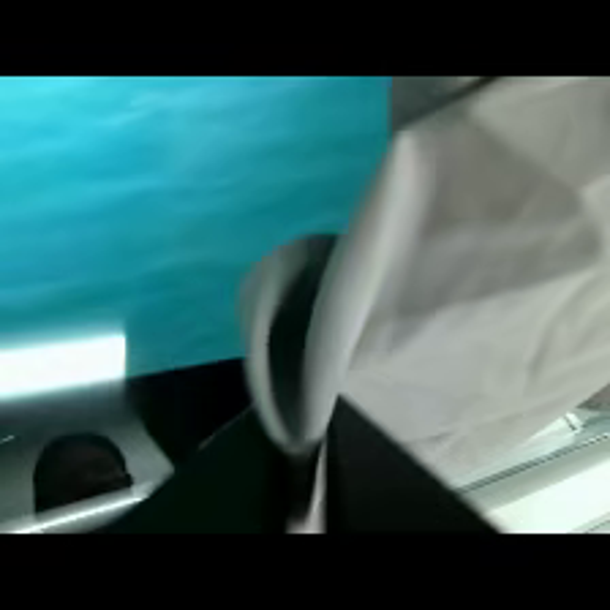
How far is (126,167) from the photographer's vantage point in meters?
0.128

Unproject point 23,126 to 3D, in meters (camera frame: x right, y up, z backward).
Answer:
(-0.046, 0.033, -0.115)

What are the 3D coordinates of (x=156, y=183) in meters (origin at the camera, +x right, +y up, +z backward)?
(-0.026, 0.027, -0.133)

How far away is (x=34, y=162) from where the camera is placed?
0.390 ft

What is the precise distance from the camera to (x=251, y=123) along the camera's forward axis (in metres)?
0.136

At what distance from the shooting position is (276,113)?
0.138 meters

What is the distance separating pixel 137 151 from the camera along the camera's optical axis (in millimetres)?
127

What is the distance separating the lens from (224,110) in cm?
13.2

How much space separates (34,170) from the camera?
12.0cm

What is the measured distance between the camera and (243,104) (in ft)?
0.436

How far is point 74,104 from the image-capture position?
0.117 meters

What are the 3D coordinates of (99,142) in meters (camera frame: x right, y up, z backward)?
(-0.035, 0.032, -0.123)
